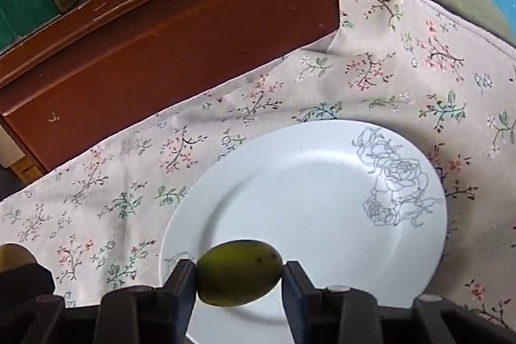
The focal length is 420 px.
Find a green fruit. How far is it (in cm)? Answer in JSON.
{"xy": [237, 271], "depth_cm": 14.2}
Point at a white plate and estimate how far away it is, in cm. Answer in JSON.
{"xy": [347, 200], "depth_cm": 29.1}
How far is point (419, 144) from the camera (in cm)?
30.1
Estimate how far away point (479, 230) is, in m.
0.228
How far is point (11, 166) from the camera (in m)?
0.653
